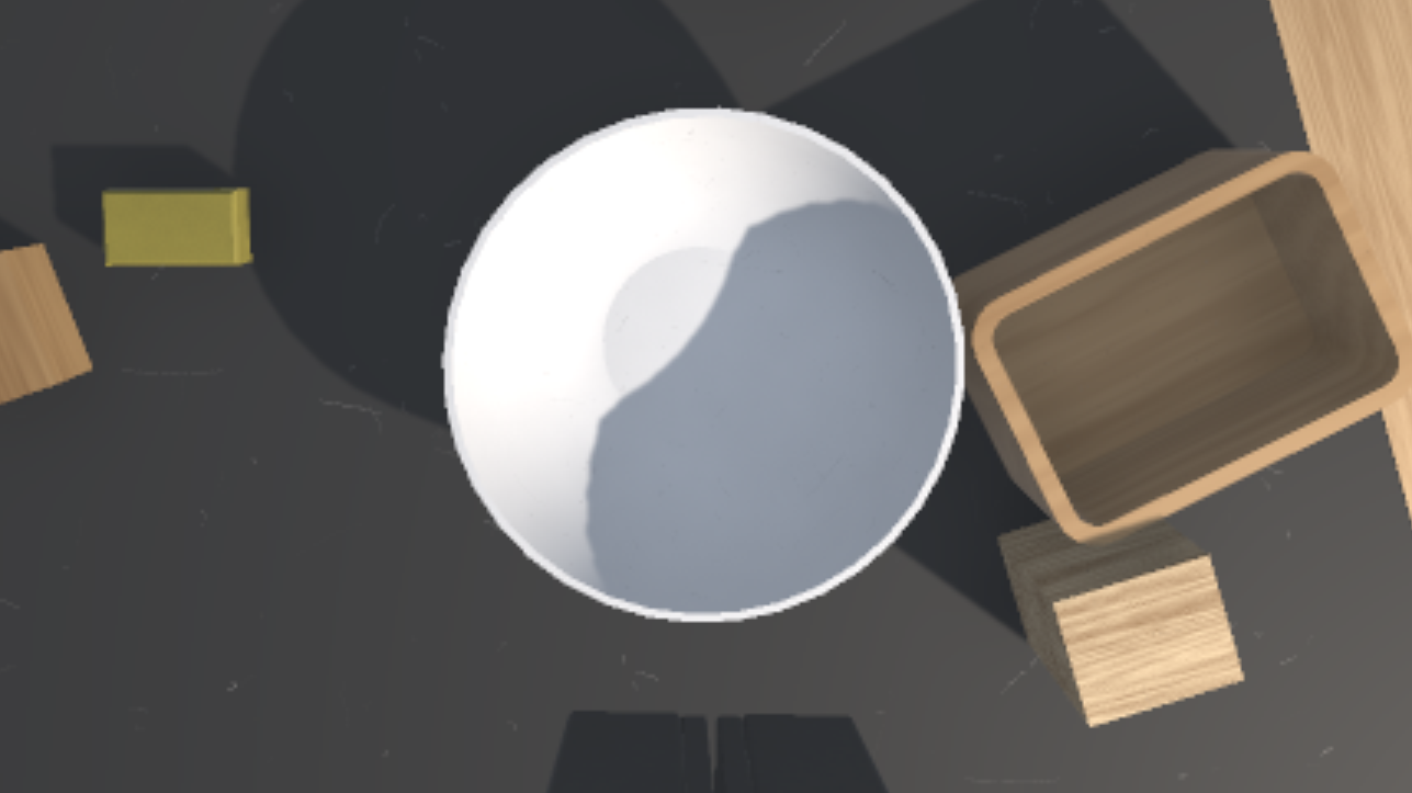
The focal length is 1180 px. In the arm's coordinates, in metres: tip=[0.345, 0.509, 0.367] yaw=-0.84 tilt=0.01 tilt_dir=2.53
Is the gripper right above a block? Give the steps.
Block: at (176, 225)
Going straight down, the gripper lands at: (669, 278)
Error right in the image ≈ -0.182 m
Error up in the image ≈ 0.017 m
Image right, in the arm's axes = (cos(yaw), sin(yaw)) = (cos(-0.84), sin(-0.84)) = (0.667, -0.745)
Image up, in the arm's axes = (-sin(yaw), cos(yaw)) = (0.745, 0.667)
Move = error right × image right + error up × image up = -0.182 × (0.667, -0.745) + 0.017 × (0.745, 0.667) = (-0.109, 0.147) m
Target = tip + move = (0.345, 0.509) + (-0.109, 0.147) = (0.236, 0.656) m
Length of the move = √((-0.109)² + 0.147²) = 0.183 m
Lined up (within 0.02 m)? 0.183 ≥ 0.02, so no
